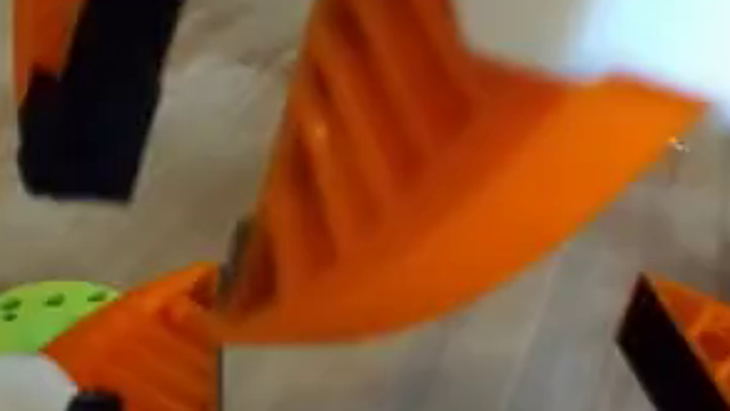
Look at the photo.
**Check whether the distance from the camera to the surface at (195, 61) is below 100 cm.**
yes

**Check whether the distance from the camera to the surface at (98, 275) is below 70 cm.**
yes

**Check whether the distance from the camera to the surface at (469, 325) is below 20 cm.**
no

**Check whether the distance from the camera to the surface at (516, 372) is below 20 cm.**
no

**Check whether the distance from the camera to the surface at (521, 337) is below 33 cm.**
no

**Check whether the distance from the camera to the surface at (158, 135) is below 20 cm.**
no

